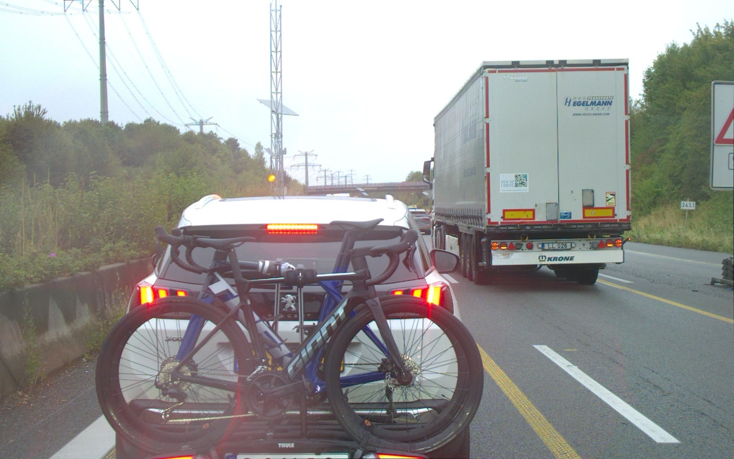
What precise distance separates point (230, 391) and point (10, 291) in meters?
5.13

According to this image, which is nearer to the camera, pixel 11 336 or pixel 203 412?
pixel 203 412

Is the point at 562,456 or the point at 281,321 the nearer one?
the point at 281,321

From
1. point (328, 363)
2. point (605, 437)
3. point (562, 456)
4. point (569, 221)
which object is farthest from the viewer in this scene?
point (569, 221)

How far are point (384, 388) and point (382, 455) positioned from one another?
30 cm

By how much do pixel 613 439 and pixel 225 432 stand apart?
4.01 m

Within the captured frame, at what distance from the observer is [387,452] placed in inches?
225

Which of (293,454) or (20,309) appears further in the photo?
(20,309)

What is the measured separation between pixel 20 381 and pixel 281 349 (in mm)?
5056

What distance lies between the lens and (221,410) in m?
6.15

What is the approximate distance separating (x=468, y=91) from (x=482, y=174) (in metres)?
3.33

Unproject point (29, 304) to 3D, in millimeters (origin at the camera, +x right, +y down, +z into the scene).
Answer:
(-2832, 665, 11065)

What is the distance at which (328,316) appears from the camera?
574cm

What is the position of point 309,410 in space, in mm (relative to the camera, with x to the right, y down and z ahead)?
(-244, 816, 5782)

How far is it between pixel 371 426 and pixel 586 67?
17.7 m

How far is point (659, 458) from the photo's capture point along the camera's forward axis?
8017 millimetres

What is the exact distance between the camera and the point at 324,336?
6.08 meters

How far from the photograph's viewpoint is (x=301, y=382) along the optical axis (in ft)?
18.5

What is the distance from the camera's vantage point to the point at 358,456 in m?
5.73

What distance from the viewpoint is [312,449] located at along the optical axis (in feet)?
18.0

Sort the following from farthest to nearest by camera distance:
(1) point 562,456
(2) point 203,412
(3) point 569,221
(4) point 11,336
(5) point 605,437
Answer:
(3) point 569,221 → (4) point 11,336 → (5) point 605,437 → (1) point 562,456 → (2) point 203,412

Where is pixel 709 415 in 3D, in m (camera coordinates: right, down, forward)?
(2.55, 1.40, 9.70)

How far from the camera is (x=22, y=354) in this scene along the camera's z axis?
10705 millimetres
